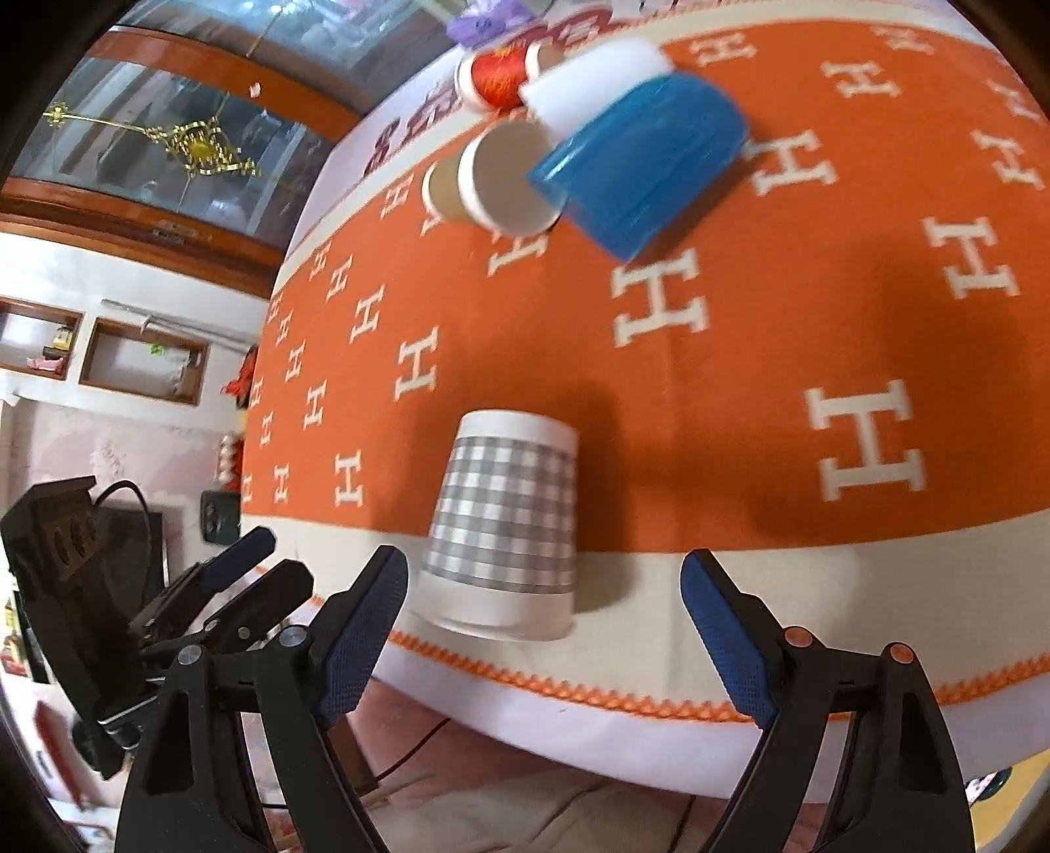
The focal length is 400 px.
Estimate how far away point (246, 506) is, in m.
0.499
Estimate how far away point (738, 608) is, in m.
0.084
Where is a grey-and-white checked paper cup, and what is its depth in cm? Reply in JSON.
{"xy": [497, 575], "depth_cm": 14.0}
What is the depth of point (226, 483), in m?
1.169
